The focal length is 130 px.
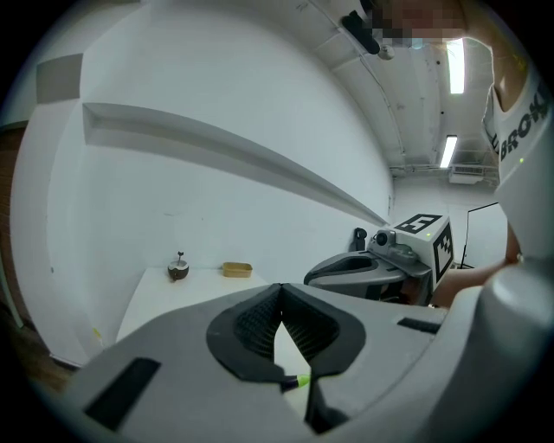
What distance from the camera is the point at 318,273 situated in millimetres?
137

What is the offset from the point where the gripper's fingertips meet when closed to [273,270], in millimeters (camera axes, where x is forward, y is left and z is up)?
(882, 48, -346)

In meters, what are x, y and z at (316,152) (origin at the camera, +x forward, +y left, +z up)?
(0.968, -0.309, 0.544)

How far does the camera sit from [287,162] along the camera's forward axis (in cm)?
84.9

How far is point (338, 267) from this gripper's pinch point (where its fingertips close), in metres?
0.096

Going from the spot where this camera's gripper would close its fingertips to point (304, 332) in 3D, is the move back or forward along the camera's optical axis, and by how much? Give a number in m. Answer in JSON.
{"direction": "back", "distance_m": 0.038}

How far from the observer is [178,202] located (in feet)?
1.936

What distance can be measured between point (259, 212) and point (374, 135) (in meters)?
2.999

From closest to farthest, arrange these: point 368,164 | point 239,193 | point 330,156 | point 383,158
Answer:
point 239,193
point 330,156
point 368,164
point 383,158

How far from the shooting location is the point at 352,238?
1824mm

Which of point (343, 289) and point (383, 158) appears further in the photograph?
point (383, 158)

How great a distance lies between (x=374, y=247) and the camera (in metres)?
0.169

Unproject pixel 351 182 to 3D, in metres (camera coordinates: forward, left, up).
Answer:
(1.373, -0.844, 0.439)

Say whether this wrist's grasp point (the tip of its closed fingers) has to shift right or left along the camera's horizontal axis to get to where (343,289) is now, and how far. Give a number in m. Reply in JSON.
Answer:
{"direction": "right", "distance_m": 0.055}

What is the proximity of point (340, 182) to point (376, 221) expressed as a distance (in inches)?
86.42

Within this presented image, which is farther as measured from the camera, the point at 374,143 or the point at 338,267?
the point at 374,143

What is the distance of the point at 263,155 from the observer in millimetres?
790

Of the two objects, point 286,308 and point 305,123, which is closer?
point 286,308

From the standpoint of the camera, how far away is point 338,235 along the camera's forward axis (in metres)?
1.536

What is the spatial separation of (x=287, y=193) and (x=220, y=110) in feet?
2.326

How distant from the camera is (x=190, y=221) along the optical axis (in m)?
0.636

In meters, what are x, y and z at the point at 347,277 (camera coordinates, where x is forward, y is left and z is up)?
(0.118, -0.071, -0.059)

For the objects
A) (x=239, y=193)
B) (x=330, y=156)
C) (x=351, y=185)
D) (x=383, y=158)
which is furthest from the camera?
(x=383, y=158)

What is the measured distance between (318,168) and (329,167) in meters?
0.177

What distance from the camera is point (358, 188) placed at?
1524mm

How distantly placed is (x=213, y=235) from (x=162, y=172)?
1.461ft

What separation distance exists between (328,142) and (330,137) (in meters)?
0.084
